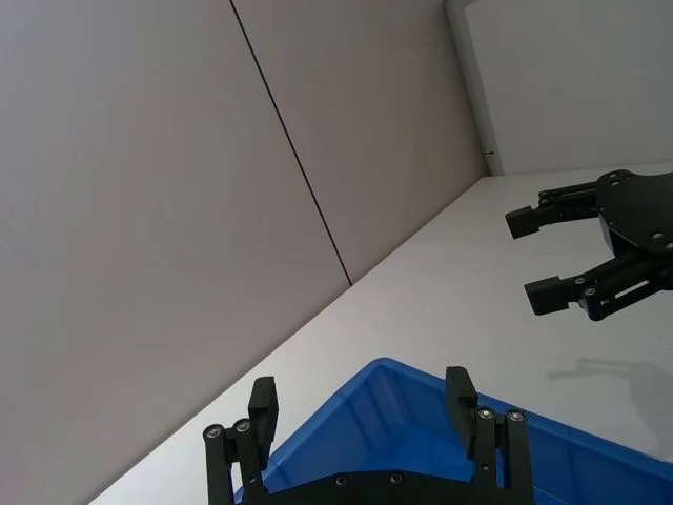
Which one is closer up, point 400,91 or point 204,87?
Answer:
point 204,87
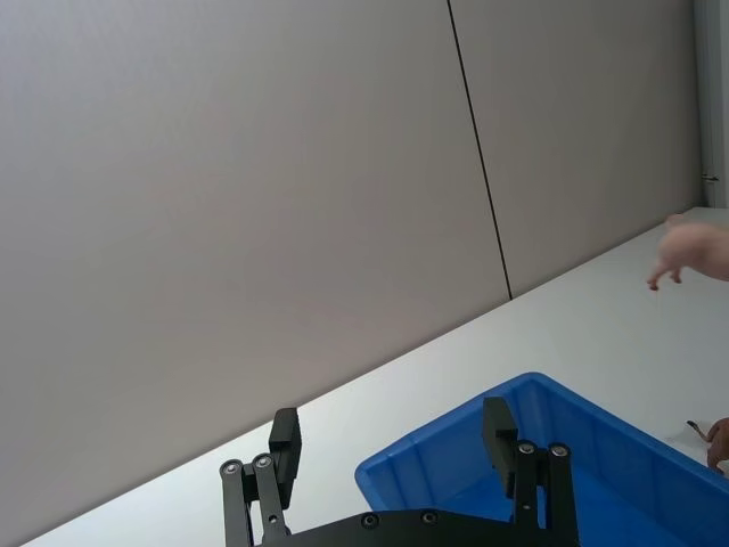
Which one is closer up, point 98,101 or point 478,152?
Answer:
point 98,101
